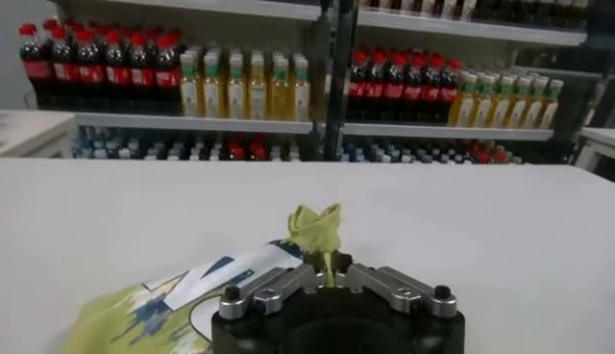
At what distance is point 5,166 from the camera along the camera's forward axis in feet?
1.614

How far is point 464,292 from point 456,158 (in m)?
1.105

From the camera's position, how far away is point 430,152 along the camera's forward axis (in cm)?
139.6

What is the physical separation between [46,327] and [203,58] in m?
0.960

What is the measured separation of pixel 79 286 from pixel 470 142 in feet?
4.926

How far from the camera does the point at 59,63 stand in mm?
918

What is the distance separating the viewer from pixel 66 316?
0.279 meters

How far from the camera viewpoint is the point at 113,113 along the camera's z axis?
0.985 metres

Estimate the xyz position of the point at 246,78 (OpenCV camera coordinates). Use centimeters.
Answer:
(-20.7, -32.9, 104.3)

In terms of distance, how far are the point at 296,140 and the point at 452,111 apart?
621 millimetres

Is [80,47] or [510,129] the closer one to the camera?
[80,47]

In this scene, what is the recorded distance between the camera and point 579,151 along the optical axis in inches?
46.25

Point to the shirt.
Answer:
(317, 226)

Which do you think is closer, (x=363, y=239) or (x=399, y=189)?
(x=363, y=239)

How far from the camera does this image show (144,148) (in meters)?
1.150

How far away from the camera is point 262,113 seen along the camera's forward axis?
1.070 m

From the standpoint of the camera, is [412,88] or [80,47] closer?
[80,47]

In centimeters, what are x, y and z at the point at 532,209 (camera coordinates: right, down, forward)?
(38.2, 5.3, 53.2)
